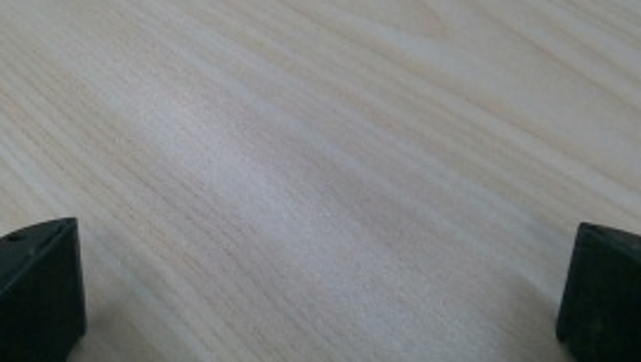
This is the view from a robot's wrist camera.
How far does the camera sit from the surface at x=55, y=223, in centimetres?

It's roughly 7.3 centimetres from the lens.

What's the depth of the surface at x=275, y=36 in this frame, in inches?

Roughly 5.3 inches from the viewpoint.

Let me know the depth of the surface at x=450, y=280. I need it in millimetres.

Its depth is about 105 millimetres.

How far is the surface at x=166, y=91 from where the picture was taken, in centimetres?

It's roughly 12.2 centimetres from the lens.

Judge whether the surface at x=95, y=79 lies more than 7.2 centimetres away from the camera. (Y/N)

Y

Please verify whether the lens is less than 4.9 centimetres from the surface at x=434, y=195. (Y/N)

N

